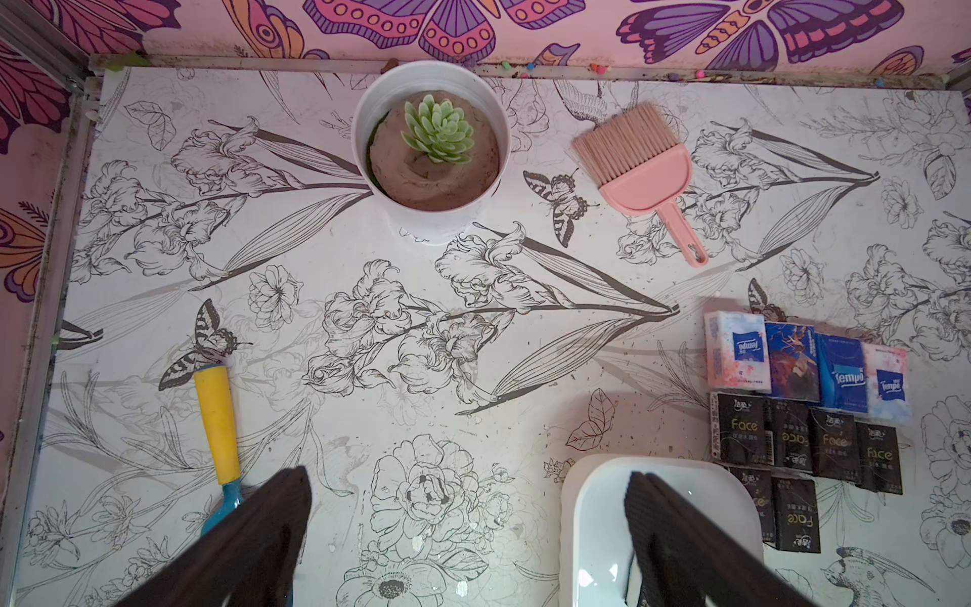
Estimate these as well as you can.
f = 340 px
left/right shift for the green succulent ... 0.026 meters to the left.
gripper-frame vertical shift to the pink brush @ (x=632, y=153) ... 0.049 meters up.
the yellow handle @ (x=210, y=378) lateral position vs fingertips ... 0.245 meters to the left.
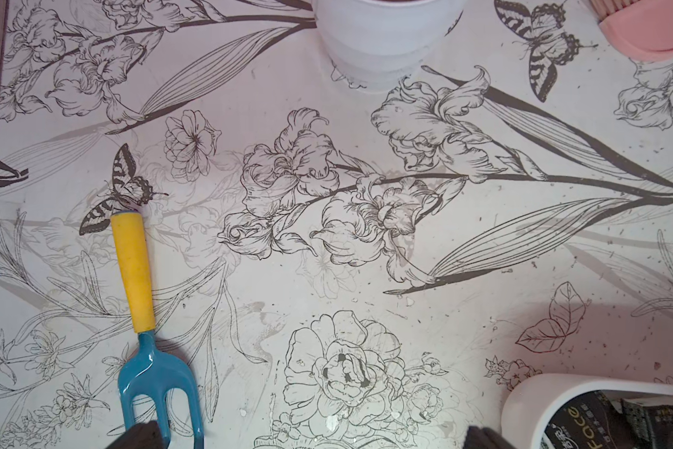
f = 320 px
left/right shift for the pink brush ... 0.301 meters to the right.
gripper-frame vertical shift to the pink brush ... 0.137 meters up.
the yellow handle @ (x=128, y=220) lateral position vs fingertips ... 0.168 meters to the left.
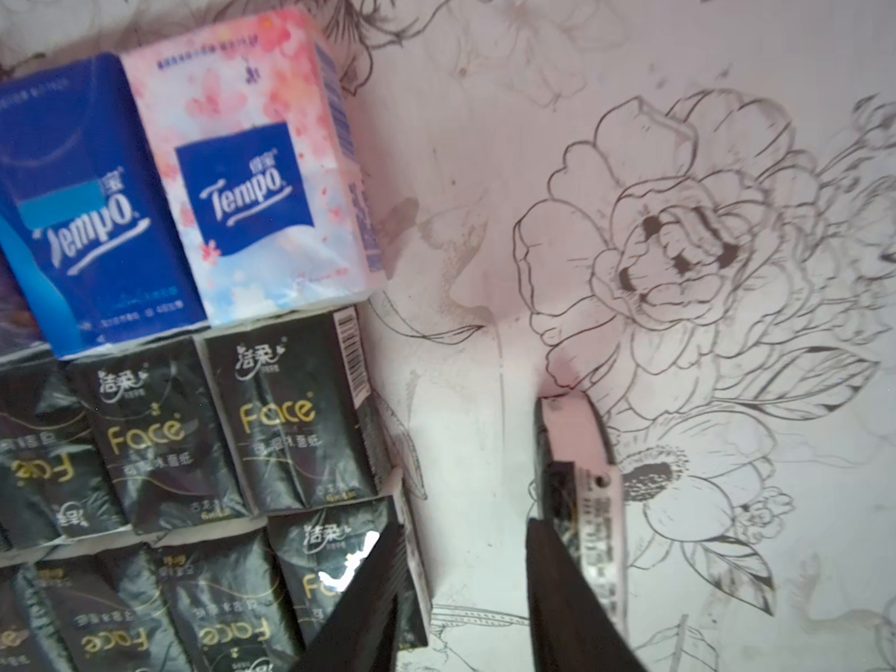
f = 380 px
left/right shift for the endmost black packet @ (x=220, y=582) ... 0.091 meters to the left.
gripper-frame vertical shift to the endmost black packet @ (x=220, y=582) ... 0.051 meters down.
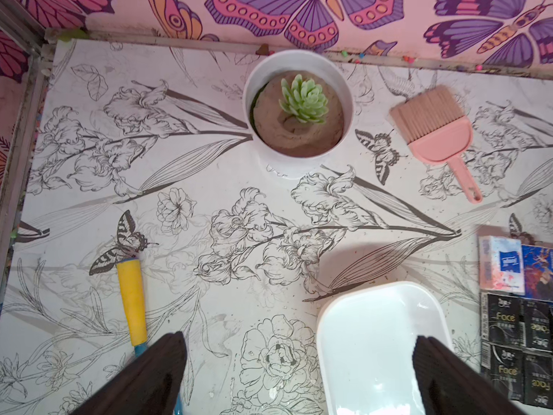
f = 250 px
left/right shift for the white plant pot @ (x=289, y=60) ... 0.017 meters to the left.
gripper-frame vertical shift to the white plant pot ... 0.105 meters up.
